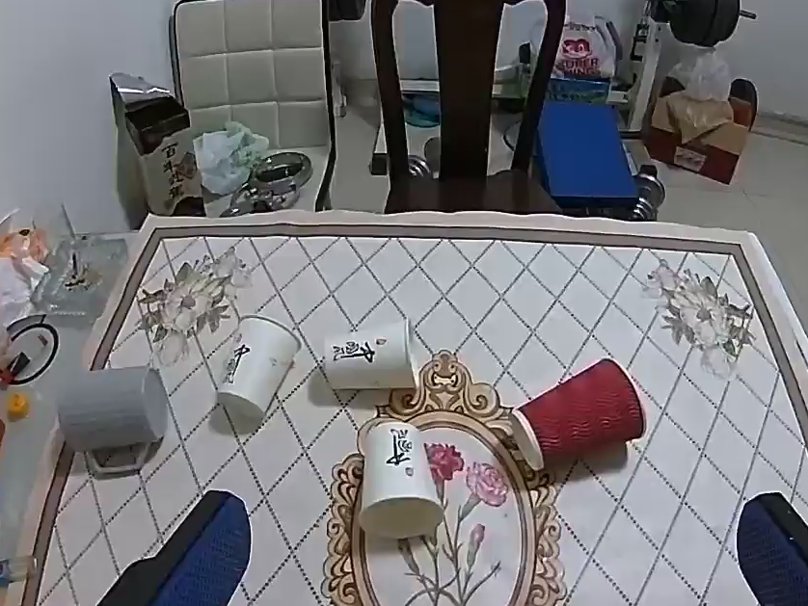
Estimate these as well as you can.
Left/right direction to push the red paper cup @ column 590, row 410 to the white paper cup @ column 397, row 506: left.
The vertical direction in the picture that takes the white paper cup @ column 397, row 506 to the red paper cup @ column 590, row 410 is up.
